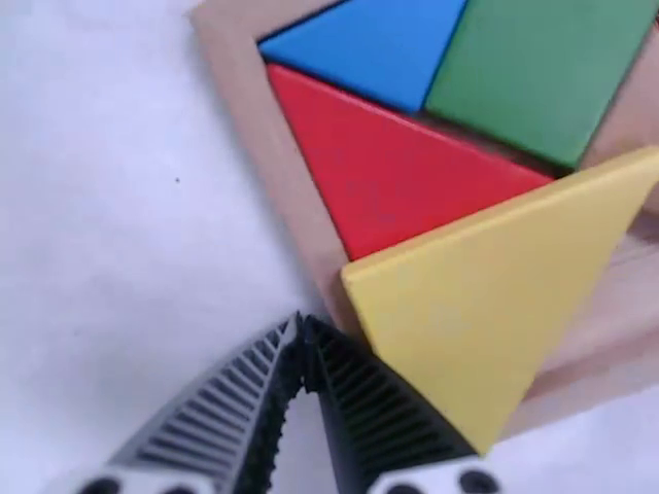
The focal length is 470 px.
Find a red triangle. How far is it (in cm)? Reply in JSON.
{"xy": [394, 179], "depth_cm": 9.3}
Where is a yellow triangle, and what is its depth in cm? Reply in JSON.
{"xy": [463, 306], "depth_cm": 9.7}
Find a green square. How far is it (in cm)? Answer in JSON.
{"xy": [531, 71], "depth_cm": 8.5}
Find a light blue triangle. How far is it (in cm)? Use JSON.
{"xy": [381, 48], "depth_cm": 8.5}
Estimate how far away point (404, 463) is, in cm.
8.5
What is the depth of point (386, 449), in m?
0.088
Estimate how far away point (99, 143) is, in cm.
9.0
